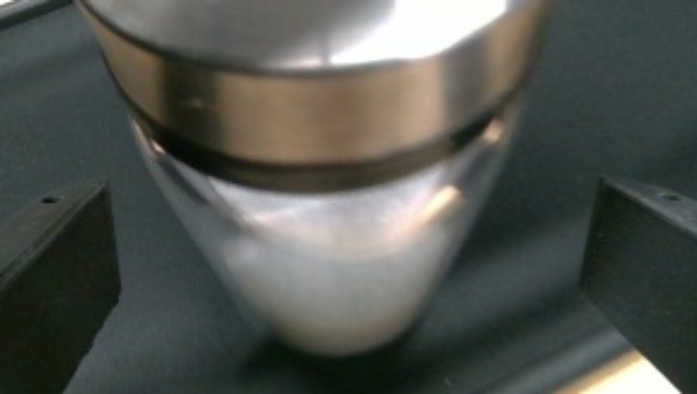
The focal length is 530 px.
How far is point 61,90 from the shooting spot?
18.0cm

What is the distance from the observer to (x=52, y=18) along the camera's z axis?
193 millimetres

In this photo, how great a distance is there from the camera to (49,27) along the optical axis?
0.192 meters

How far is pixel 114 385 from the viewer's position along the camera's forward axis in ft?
0.456

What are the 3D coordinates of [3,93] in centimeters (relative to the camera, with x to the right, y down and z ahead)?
(-12.7, -3.8, 17.9)

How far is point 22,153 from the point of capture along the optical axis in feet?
0.552

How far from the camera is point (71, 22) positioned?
0.193 m

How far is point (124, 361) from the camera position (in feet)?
0.464

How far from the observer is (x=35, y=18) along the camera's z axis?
19.3 centimetres

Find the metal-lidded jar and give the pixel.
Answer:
[313, 122]
